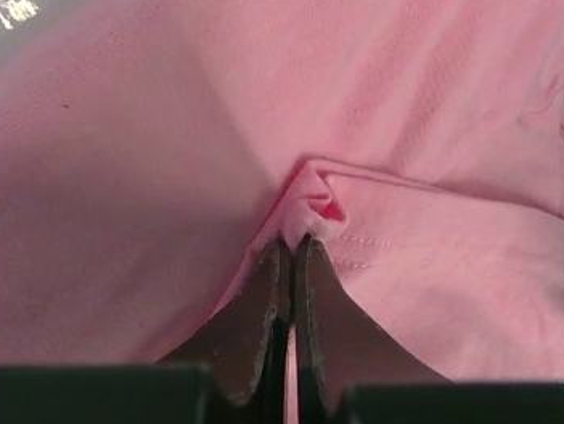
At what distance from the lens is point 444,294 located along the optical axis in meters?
0.191

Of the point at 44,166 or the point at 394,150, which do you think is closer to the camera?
the point at 44,166

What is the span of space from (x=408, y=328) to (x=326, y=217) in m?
0.055

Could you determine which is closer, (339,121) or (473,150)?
(339,121)

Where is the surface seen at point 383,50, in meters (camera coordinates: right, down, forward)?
(0.024, -0.038, 0.147)

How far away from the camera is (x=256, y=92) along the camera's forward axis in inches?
5.00

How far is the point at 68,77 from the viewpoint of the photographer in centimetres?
10.4

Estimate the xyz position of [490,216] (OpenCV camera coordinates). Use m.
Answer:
(0.064, 0.001, 0.191)

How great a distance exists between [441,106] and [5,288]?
11.2 cm

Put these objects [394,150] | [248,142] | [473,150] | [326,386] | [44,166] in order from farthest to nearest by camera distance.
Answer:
1. [473,150]
2. [394,150]
3. [248,142]
4. [44,166]
5. [326,386]

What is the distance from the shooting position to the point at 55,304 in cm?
11.8

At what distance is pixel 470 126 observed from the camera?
0.575ft

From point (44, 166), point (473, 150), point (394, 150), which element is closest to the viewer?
point (44, 166)

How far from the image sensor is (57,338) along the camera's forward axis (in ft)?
0.395

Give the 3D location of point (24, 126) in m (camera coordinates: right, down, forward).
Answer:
(-0.042, -0.014, 0.103)

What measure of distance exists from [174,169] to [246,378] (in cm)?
5.8

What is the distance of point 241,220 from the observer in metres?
0.139

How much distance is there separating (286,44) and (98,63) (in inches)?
1.55

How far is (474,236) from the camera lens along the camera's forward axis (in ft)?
0.621

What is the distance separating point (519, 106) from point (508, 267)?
0.173 feet

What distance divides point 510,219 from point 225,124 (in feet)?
0.367

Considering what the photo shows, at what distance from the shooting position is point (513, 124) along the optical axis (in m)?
0.190

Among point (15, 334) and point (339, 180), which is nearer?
point (15, 334)
